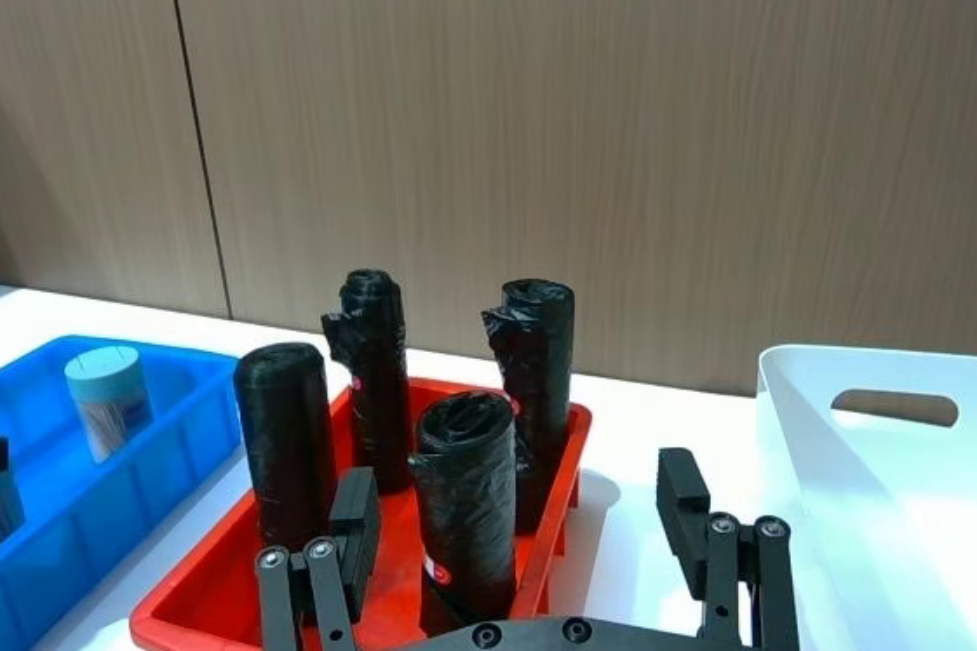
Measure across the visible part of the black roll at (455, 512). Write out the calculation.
True size ≈ 4.2 cm
Endpoints: (420, 514), (514, 510)
Apparent size = √((514 - 420)² + (514 - 510)²) = 94 px
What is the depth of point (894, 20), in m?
0.476
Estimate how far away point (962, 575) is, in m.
0.417
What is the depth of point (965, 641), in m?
0.377
